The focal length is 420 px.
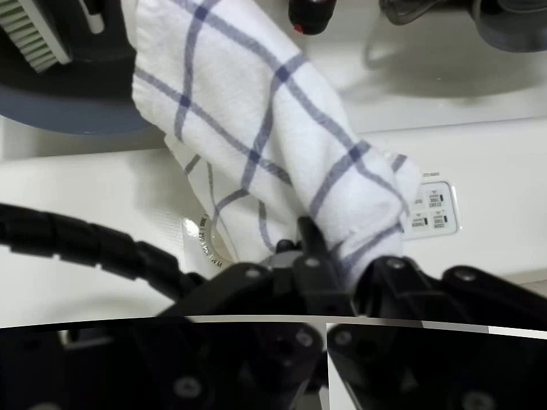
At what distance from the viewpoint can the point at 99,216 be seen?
0.33m

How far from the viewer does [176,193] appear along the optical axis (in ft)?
1.13

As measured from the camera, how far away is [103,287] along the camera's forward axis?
1.048ft

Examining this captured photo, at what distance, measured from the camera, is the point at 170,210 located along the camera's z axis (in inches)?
13.35

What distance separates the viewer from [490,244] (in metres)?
0.36

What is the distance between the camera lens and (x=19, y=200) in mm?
323
